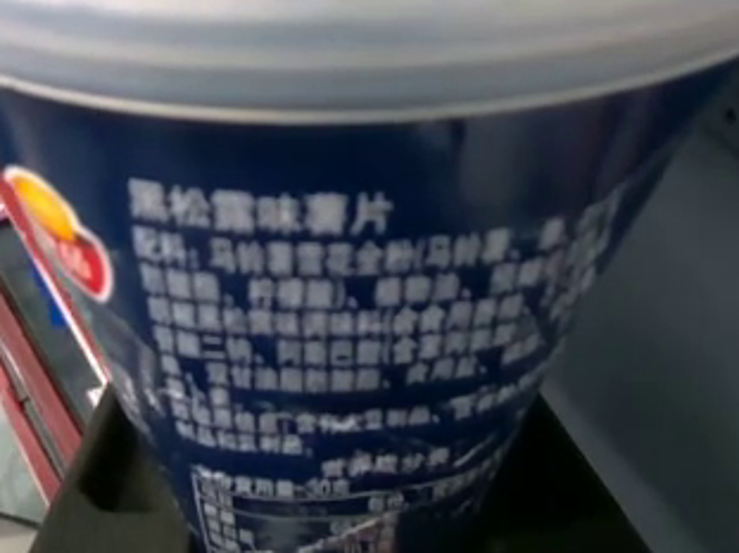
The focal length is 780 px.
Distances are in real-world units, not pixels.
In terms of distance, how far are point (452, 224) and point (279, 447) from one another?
0.081 ft

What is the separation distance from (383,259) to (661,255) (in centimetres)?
32.1

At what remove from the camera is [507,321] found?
0.180 ft

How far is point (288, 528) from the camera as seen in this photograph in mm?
70

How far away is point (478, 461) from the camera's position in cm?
7.1

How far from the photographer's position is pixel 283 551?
74mm

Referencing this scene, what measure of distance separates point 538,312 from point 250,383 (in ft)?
0.067

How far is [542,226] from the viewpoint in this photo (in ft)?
0.160

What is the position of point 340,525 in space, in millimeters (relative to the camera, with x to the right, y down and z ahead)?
(-3, 23, 70)

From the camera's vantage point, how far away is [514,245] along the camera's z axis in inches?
1.93

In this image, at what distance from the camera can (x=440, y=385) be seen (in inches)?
2.27

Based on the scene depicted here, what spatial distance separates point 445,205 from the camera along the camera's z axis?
0.148 ft

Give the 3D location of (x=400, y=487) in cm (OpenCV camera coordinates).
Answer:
(0.2, 1.8, 6.7)

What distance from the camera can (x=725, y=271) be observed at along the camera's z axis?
34.5 cm

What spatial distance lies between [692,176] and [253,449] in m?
0.351

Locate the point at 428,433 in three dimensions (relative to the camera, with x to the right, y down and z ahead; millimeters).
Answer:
(4, 12, 62)
